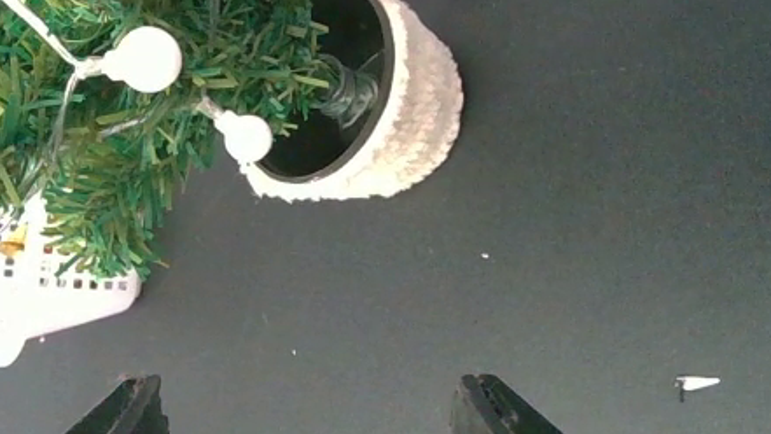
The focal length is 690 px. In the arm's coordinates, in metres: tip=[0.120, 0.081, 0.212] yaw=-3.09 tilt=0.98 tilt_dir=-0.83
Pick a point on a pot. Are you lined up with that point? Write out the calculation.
Pot: at (392, 149)
Spot straight below the gripper: (712, 369)
Gap right in the picture ≈ -0.099 m
Gap up in the picture ≈ 0.089 m
Picture right, in the arm's axes = (cos(yaw), sin(yaw)) = (cos(-3.09), sin(-3.09)) = (-0.999, -0.052)
Picture up, in the arm's axes = (-sin(yaw), cos(yaw)) = (0.052, -0.999)
Move = gap right * picture right + gap up * picture up = -0.099 * (-0.999, -0.052) + 0.089 * (0.052, -0.999) = (0.104, -0.084) m
New position = tip + move = (0.120, 0.081) + (0.104, -0.084) = (0.224, -0.003) m
Distance to move = sqrt(0.104^2 + (-0.084)^2) = 0.134 m
Lined up (within 0.02 m)? 0.134 >= 0.02, so no
